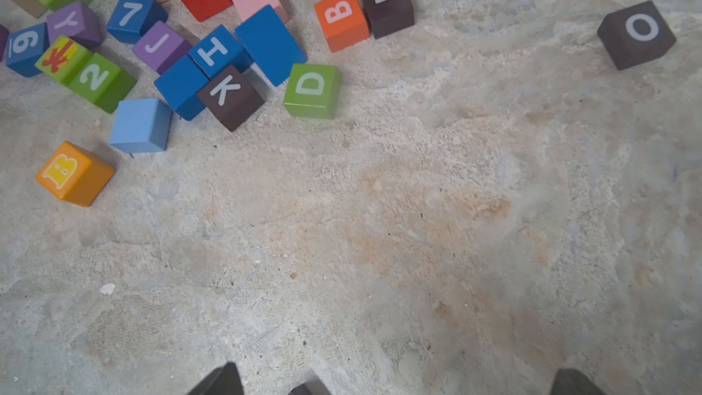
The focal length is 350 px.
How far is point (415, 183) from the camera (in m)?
0.220
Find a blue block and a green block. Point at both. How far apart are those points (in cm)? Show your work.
Blue block: at (267, 40), depth ≈ 23.8 cm
Green block: at (313, 86), depth ≈ 23.1 cm
Offset in the image plane ≈ 4.5 cm
Depth offset = 23.8 - 23.1 = 0.7 cm
Distance = √(offset in the image plane² + depth offset²) = √(4.5² + 0.7²) = 4.6 cm
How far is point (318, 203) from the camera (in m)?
0.224
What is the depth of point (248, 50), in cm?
23.6
